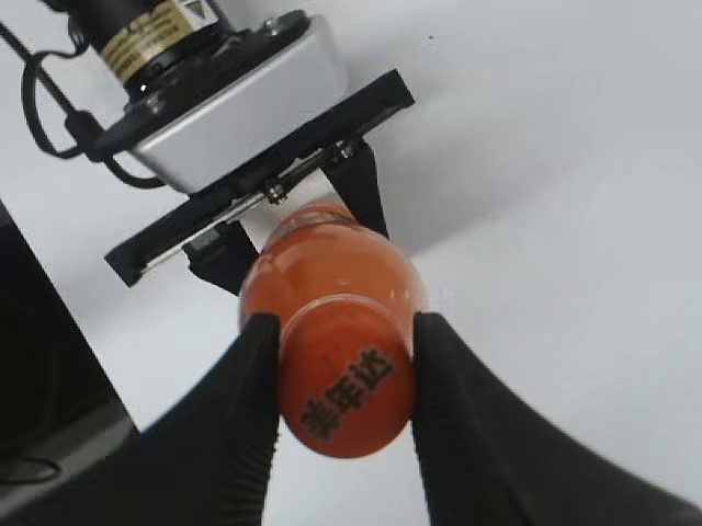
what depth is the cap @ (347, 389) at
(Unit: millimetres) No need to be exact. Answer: 107
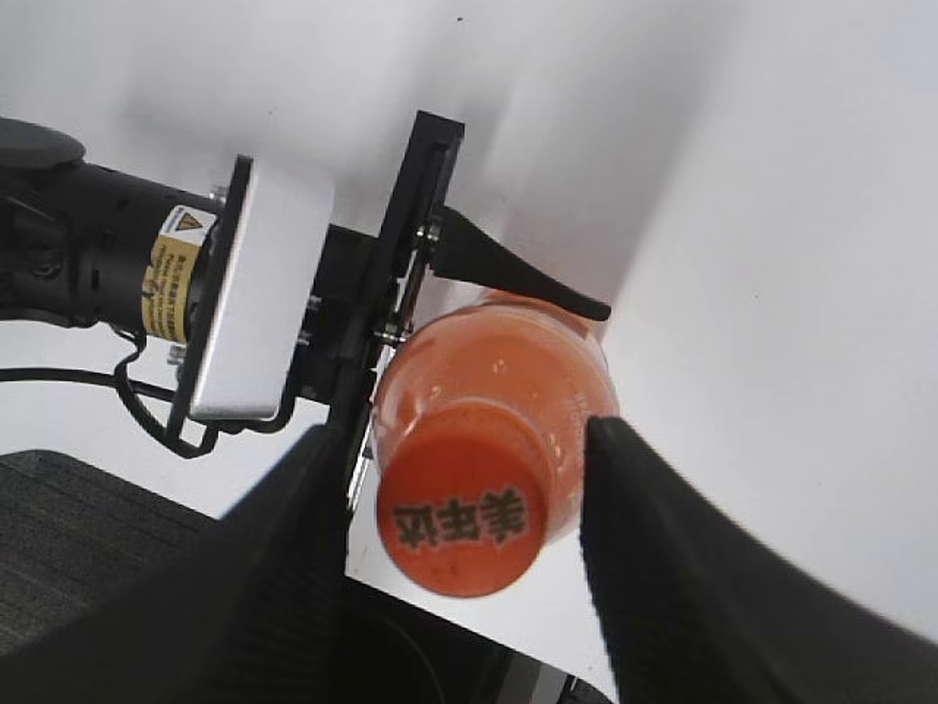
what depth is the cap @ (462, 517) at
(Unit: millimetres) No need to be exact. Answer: 117
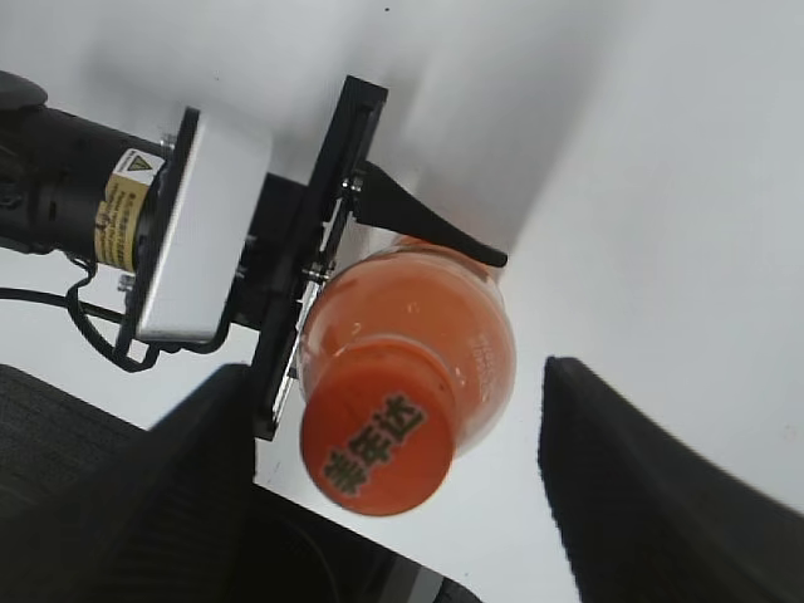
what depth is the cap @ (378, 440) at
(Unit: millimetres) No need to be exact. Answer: 113
